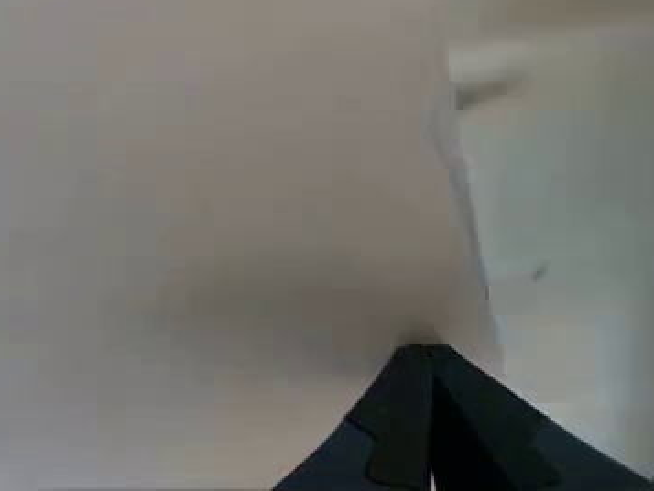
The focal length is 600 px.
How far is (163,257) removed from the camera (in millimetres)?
93

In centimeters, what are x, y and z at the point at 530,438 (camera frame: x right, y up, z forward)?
(2.3, -2.2, 6.6)

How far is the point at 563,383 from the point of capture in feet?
0.425

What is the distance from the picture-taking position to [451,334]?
0.113 m

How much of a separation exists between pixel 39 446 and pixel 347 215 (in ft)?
0.269

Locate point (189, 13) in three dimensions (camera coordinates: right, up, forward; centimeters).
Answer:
(-1.5, 2.6, 6.8)

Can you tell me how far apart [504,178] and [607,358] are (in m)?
0.060

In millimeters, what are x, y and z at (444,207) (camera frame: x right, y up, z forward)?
(19, 6, 94)

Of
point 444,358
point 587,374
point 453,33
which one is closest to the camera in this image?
point 453,33

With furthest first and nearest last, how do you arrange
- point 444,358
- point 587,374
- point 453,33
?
point 587,374, point 444,358, point 453,33

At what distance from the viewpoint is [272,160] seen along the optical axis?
8.4 centimetres

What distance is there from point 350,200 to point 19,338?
0.060 metres

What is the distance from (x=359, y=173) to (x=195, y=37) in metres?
0.030

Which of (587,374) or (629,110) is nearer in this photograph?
(629,110)

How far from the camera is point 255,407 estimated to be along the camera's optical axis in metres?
0.120

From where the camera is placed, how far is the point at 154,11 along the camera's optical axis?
6.7 cm

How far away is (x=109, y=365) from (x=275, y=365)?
0.097ft

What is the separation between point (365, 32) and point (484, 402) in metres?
0.050

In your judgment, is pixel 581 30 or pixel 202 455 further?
pixel 202 455

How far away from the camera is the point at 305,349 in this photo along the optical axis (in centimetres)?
11.1

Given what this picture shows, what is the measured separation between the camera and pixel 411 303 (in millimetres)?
106

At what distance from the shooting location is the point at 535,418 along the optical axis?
72 mm

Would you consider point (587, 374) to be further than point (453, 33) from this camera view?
Yes
